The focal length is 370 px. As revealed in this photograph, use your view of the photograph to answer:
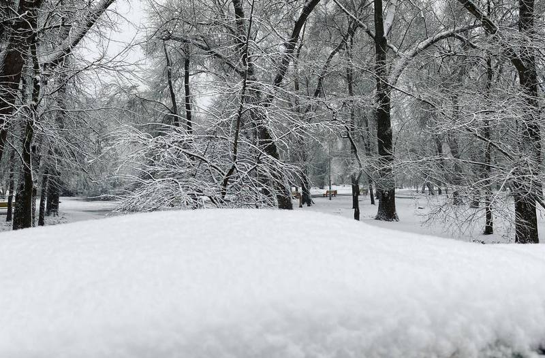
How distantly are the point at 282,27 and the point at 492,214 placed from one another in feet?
22.5

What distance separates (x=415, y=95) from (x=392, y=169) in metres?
1.75

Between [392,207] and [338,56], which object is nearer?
[338,56]

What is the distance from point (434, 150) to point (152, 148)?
6626 mm

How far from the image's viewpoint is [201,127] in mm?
6086

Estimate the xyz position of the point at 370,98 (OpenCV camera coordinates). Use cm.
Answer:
(241, -197, 906)

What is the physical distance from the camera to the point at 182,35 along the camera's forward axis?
9.95 meters

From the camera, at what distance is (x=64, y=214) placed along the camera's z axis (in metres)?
19.8

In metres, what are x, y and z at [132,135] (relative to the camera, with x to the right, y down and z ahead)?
(-2.16, -0.67, 5.73)

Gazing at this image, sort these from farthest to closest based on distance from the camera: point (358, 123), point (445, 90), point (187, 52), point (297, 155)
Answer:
point (358, 123) → point (187, 52) → point (297, 155) → point (445, 90)

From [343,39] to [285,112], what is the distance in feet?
30.8

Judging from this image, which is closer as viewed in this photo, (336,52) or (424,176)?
(424,176)

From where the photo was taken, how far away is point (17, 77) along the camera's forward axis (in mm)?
7109

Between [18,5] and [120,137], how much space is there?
13.9 feet

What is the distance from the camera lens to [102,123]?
1055 centimetres

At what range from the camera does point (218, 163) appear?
623cm

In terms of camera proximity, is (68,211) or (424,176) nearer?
(424,176)

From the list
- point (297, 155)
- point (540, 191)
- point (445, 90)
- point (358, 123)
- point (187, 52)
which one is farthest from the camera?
point (358, 123)

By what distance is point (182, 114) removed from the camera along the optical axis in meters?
18.8

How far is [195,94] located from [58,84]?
3844 mm

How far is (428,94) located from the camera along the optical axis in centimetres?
797

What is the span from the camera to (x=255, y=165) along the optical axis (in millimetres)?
5867

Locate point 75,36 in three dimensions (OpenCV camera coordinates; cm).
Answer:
(-410, -296, 770)
